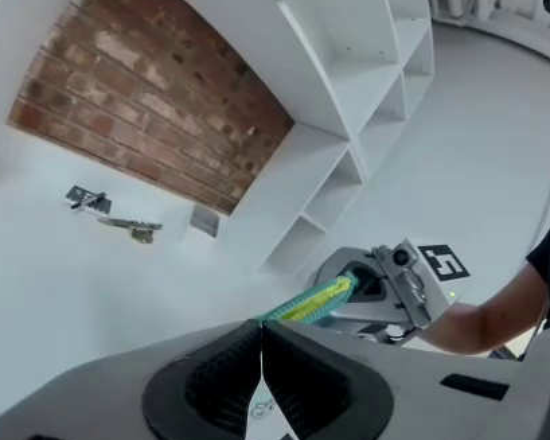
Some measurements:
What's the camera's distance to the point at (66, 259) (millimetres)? 217 mm
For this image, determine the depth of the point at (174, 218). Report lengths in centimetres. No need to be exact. 55 cm
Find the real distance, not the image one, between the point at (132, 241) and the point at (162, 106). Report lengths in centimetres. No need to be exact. 36 cm
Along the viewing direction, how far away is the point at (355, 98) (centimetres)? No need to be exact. 56 cm
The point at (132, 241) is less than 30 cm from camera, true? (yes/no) no
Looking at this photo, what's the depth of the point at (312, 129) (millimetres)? 634 mm
